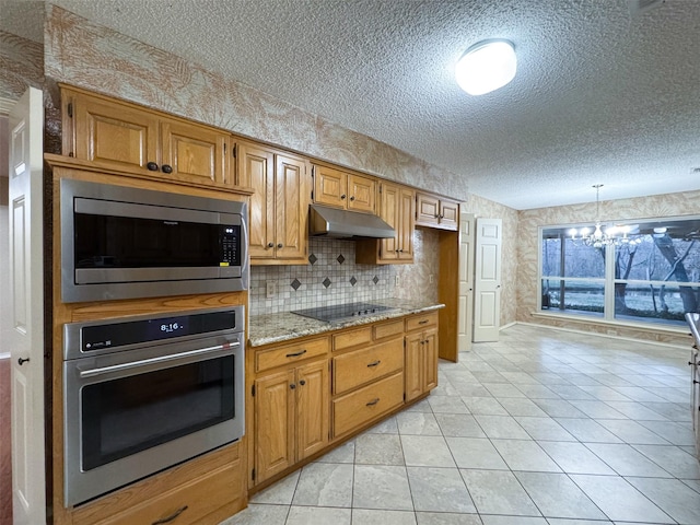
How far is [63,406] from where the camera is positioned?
112 centimetres

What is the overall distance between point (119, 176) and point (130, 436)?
45.5 inches

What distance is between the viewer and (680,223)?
476 centimetres

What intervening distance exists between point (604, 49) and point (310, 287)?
8.11ft

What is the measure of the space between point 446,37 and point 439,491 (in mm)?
2567

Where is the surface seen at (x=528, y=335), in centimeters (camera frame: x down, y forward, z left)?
(141, 550, -346)

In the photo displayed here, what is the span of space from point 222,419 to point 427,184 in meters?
2.90

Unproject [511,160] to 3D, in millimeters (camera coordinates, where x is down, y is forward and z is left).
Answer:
(-1153, 3205, -1820)

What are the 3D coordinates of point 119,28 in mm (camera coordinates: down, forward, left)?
(-1128, 1373, 1112)

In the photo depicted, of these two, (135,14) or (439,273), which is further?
(439,273)

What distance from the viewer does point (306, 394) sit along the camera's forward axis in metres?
1.90

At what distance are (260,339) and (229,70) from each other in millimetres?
1597

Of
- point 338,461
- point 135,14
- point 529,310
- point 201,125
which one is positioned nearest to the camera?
point 135,14

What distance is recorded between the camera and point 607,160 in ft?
10.5

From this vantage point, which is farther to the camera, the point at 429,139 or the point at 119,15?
the point at 429,139

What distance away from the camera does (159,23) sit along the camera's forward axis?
4.42 ft

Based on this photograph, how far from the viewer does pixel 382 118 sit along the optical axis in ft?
7.37

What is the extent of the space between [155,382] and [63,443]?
1.12 ft

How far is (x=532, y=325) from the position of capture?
620cm

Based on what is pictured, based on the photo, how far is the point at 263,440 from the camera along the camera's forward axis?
171 centimetres

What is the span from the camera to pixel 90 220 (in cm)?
116

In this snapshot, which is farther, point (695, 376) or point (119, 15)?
point (695, 376)

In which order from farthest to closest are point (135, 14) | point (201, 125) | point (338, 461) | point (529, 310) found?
point (529, 310) → point (338, 461) → point (201, 125) → point (135, 14)
